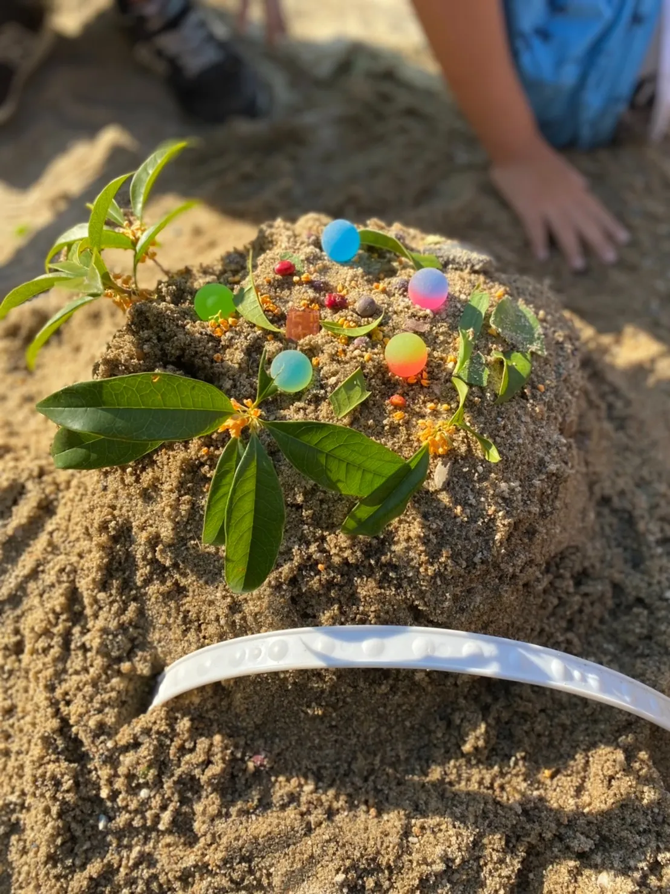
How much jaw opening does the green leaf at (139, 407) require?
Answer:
The real width of the green leaf at (139, 407) is roughly 2.7cm.
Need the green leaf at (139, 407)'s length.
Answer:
The longest measurement of the green leaf at (139, 407) is around 8.1cm.
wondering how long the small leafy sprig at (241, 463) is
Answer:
The longest measurement of the small leafy sprig at (241, 463) is around 15.9cm.
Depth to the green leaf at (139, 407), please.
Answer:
The depth of the green leaf at (139, 407) is 40.5cm.
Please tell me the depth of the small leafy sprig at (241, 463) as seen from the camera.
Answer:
The estimated depth of the small leafy sprig at (241, 463) from the camera is 40.8cm.
